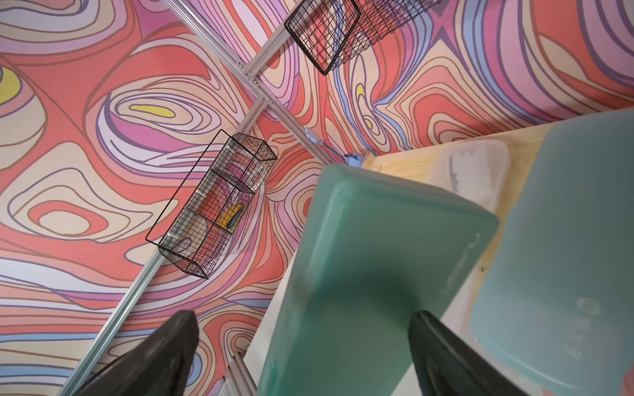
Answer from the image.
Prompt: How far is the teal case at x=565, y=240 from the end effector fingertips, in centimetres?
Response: 21.4 cm

